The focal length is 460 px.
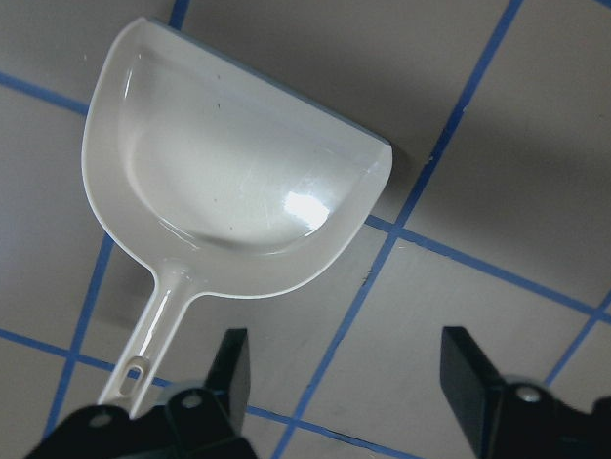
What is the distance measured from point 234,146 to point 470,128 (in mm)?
202

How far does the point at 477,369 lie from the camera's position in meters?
0.12

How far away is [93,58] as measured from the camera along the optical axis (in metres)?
0.36

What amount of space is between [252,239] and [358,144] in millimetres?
127

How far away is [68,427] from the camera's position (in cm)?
9.4

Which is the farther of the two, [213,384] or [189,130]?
[189,130]

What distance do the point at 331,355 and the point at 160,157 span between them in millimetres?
253

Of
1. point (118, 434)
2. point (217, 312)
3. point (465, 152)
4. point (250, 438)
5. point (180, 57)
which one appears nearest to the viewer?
point (118, 434)

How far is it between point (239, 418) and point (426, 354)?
0.38 meters

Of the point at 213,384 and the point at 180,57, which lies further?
the point at 180,57

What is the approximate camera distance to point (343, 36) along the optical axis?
36.0 cm

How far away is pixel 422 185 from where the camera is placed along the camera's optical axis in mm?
406

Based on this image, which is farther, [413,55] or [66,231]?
[66,231]

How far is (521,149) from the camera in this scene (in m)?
0.40

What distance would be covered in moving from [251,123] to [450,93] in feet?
0.55

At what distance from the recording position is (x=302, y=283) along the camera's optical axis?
372mm

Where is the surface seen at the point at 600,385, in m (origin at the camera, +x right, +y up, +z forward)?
(0.324, -0.171, 0.493)

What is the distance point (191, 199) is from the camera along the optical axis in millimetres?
397

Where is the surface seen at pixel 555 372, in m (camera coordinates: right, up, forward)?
(0.269, -0.154, 0.484)

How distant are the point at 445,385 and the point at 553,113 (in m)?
0.33

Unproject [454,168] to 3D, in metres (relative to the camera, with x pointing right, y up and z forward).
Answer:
(0.131, 0.054, 0.401)

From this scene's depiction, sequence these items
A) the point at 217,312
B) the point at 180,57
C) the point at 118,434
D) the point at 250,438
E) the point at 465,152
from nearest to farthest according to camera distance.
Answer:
1. the point at 118,434
2. the point at 180,57
3. the point at 465,152
4. the point at 217,312
5. the point at 250,438

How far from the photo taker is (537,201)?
41.4 cm
